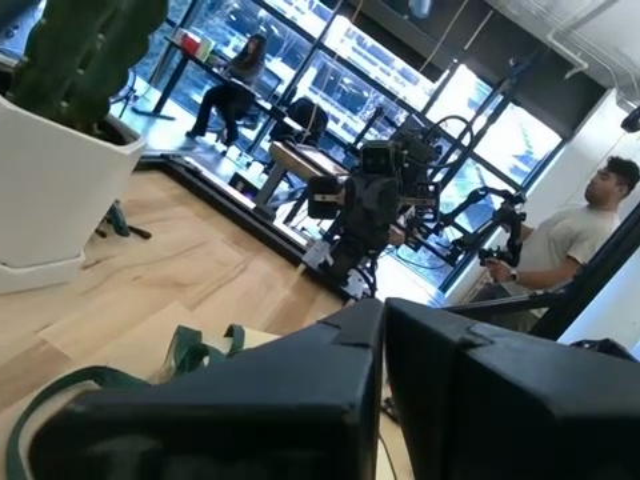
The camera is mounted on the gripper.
**What's the straight-line gap from fingertip to the white pot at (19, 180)?
A) 12.2 inches
B) 5.6 inches**
A

